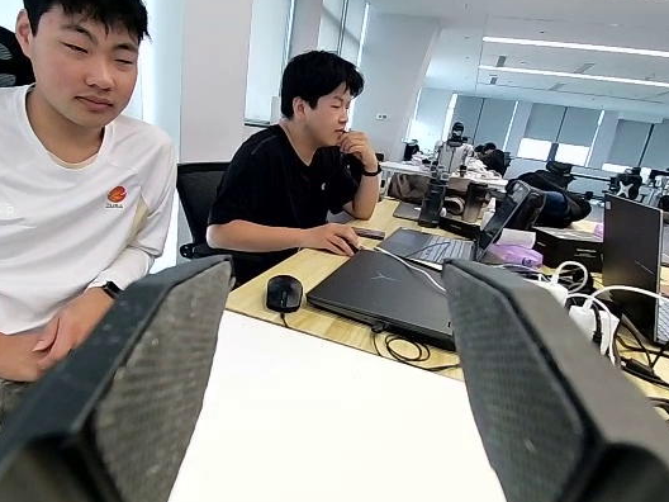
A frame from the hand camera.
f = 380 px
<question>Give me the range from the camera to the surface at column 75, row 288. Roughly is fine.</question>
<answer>71 centimeters.</answer>
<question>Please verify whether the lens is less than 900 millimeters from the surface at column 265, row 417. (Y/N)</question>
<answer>Y.</answer>
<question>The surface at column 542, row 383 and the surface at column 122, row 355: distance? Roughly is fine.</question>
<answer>6 centimeters.</answer>
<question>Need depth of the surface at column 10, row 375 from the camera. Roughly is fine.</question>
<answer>59 centimeters.</answer>
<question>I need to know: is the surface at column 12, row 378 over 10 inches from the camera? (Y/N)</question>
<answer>Y.</answer>
